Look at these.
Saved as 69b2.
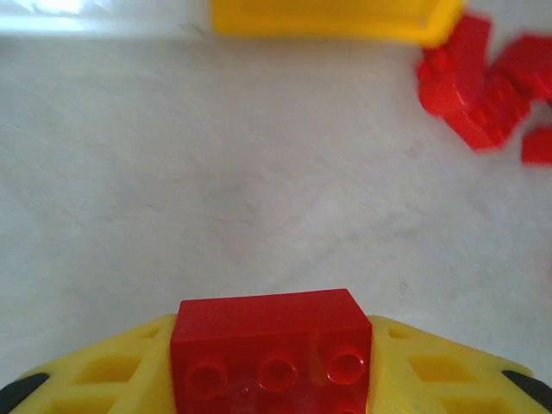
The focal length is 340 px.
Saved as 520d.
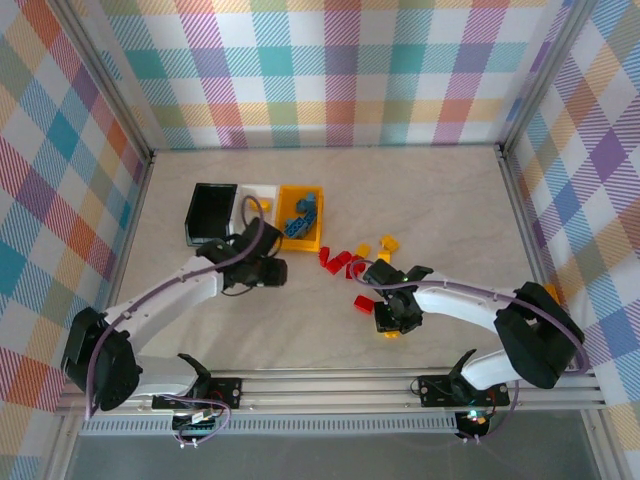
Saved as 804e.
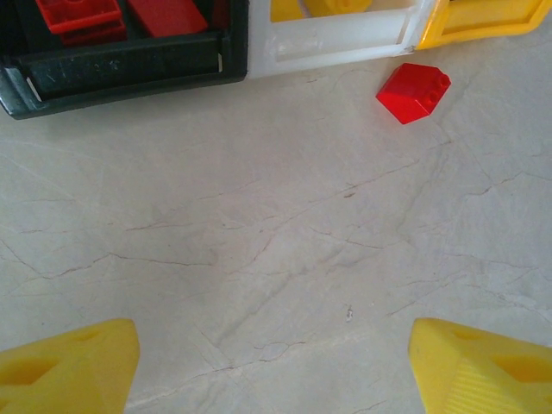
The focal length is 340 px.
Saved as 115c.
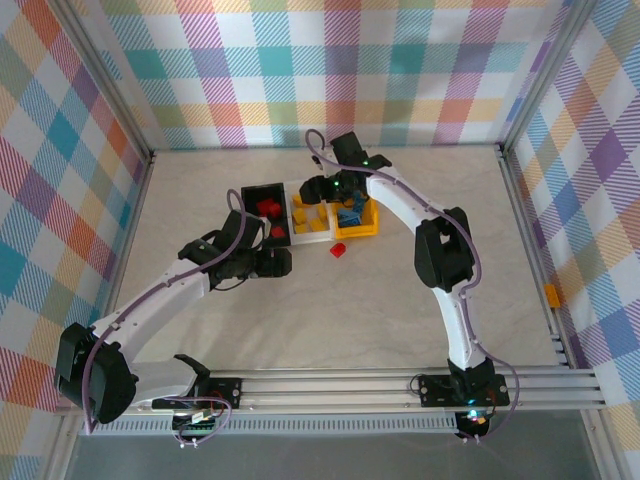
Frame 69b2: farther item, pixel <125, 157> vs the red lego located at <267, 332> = pixel <125, 157>
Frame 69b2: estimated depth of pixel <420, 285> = 213mm
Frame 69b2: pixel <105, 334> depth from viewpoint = 188mm
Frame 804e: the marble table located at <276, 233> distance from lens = 226mm
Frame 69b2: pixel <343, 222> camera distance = 204mm
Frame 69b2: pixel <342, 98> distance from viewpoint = 199mm
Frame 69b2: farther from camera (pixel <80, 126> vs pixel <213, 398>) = pixel <80, 126>
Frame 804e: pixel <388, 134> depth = 255mm
